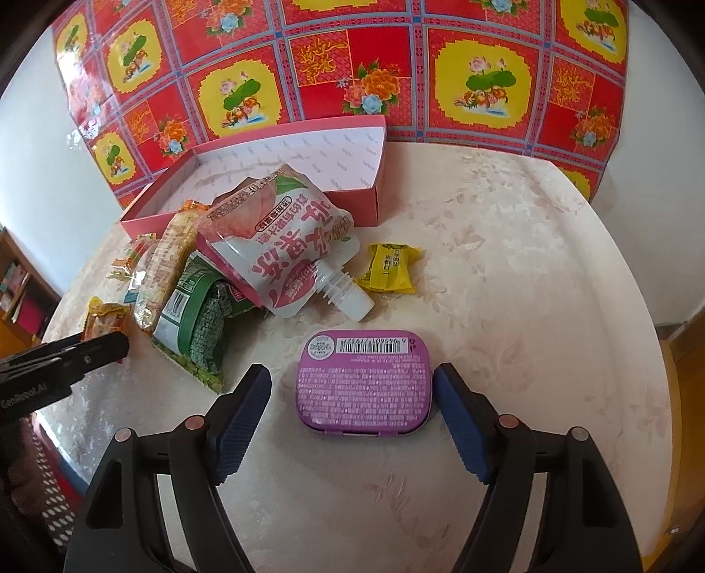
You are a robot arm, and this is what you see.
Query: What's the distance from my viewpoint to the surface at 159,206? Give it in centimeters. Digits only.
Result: 26.4
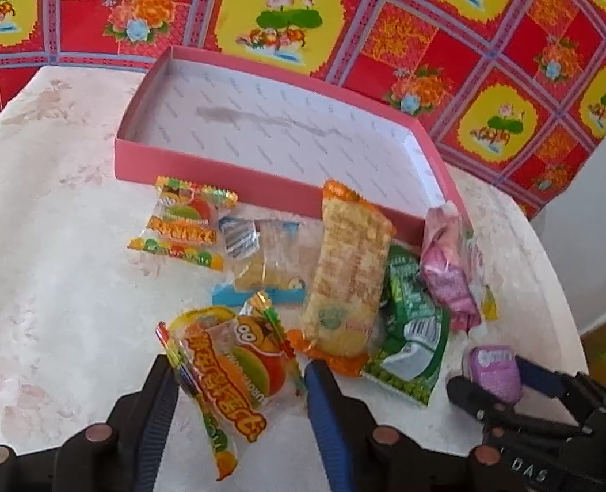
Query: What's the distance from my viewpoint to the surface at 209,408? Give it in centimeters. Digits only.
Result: 9.4
